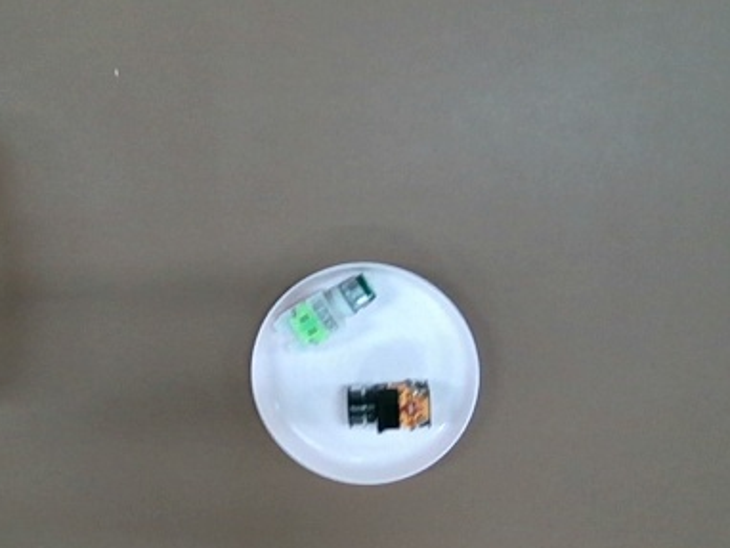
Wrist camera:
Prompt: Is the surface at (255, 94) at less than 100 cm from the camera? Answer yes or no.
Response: yes

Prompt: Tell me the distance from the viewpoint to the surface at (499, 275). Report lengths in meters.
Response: 0.599 m

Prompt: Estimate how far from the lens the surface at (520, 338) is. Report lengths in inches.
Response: 23.8 in

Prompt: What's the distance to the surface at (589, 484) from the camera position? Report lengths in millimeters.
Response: 613 mm

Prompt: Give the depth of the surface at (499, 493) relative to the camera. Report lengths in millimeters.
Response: 620 mm

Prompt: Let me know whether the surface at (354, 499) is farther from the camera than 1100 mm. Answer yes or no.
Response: no

